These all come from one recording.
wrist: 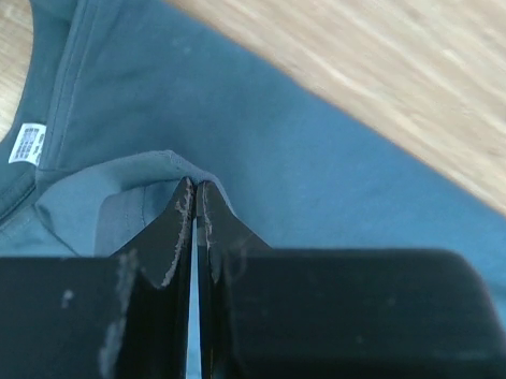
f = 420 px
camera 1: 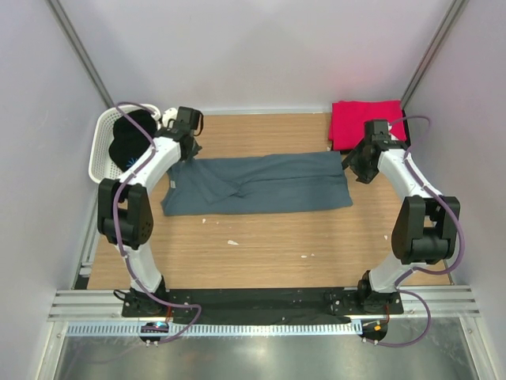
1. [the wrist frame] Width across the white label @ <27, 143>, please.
0.6 inches
